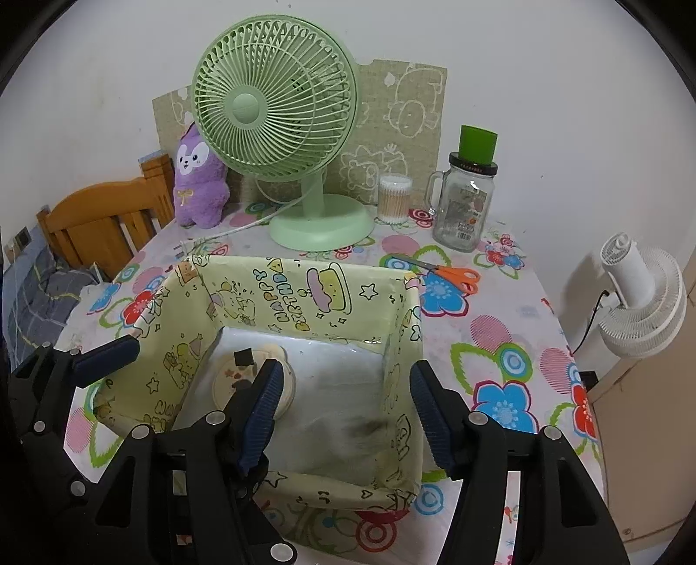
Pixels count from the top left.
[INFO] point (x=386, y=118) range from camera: 38.5 cm.
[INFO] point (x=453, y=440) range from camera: 6.8 cm.
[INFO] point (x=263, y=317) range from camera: 23.7 cm.
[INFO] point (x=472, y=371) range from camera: 23.7 cm.
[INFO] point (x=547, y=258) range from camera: 51.2 cm.
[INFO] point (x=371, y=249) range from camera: 38.4 cm.
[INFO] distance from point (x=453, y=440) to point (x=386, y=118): 47.6 cm.
